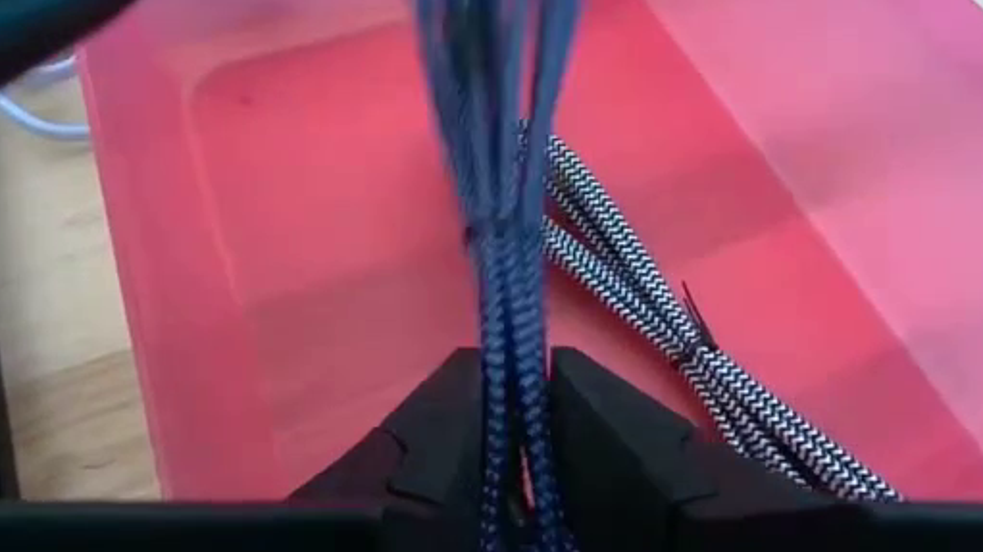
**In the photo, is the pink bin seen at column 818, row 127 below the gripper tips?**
No.

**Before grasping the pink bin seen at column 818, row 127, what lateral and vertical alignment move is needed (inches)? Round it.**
The gripper is lined up with the pink bin once it moves 5 in to the right and 1 in up.

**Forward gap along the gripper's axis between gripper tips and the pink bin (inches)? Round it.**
Measured along the approach axis, the fingertips are short of the pink bin by 5 in.

